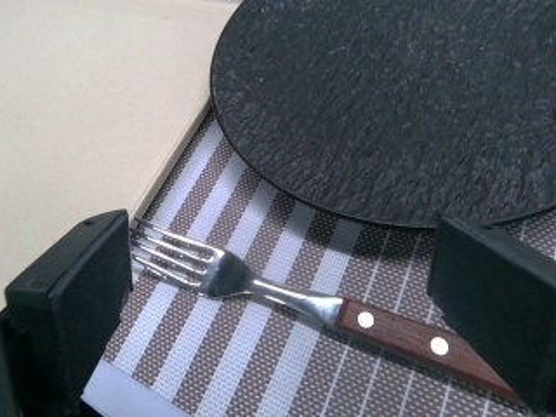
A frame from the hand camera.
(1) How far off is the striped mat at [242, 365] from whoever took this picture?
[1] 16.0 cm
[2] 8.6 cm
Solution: 1
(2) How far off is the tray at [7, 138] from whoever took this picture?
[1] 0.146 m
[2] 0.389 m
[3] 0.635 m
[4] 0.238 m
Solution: 4
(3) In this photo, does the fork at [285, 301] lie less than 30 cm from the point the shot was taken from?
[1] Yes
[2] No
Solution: 1
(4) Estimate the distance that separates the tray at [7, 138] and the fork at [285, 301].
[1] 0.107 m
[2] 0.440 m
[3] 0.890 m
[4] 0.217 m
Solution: 4
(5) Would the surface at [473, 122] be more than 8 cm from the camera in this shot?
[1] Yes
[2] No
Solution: 1
